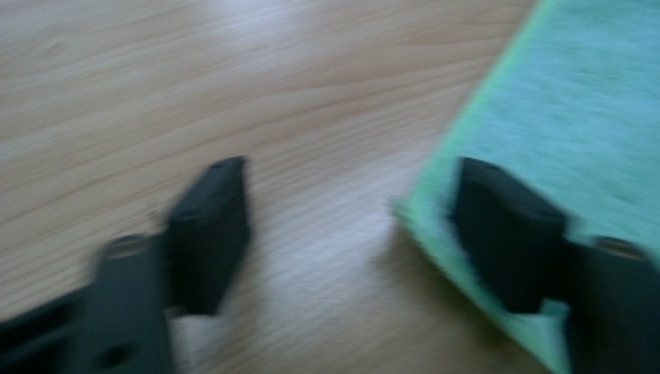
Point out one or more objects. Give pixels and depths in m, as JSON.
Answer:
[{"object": "cloth", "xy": [575, 100], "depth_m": 0.131}]

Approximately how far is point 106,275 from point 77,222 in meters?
0.061

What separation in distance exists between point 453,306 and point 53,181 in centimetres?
13.3

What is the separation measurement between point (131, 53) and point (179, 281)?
0.115m

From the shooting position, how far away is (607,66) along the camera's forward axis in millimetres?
138

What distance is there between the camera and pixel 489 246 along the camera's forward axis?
0.246 feet

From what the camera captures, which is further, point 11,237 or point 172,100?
point 172,100

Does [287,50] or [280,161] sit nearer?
[280,161]

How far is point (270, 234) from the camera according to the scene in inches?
4.13

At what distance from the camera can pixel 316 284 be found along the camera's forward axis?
0.323 feet

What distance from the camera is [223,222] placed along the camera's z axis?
0.072 meters

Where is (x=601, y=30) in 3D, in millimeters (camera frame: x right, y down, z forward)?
(119, -69, 147)

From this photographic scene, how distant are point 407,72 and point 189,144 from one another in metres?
0.089

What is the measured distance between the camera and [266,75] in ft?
0.441

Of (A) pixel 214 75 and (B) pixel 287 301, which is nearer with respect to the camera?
(B) pixel 287 301

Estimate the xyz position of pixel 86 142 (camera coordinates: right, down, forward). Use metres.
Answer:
(-0.086, -0.016, 0.118)

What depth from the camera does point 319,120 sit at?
4.92 inches

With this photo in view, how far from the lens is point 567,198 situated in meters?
0.097
